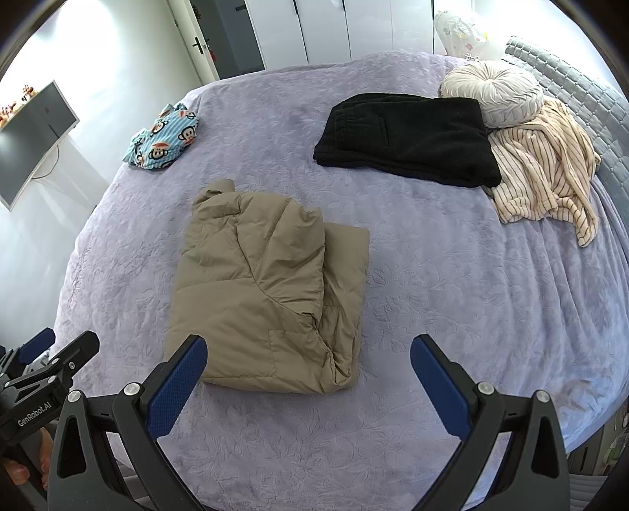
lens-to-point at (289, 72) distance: 80.9 cm
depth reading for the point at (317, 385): 28.6 cm
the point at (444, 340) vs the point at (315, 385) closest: The point at (315, 385)
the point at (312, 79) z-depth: 75.0 cm
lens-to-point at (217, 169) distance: 60.2 cm
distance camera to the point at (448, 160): 44.7 cm
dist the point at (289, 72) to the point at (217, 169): 65.0 cm
